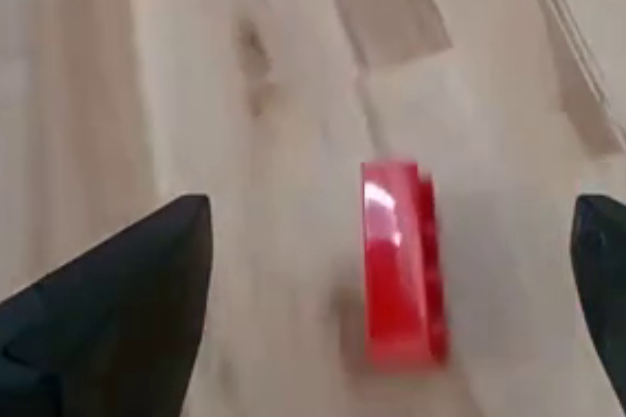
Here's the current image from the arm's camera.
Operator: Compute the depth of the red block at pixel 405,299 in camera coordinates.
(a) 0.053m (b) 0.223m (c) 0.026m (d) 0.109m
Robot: (b) 0.223m
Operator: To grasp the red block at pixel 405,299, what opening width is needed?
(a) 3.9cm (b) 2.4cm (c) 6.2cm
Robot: (b) 2.4cm
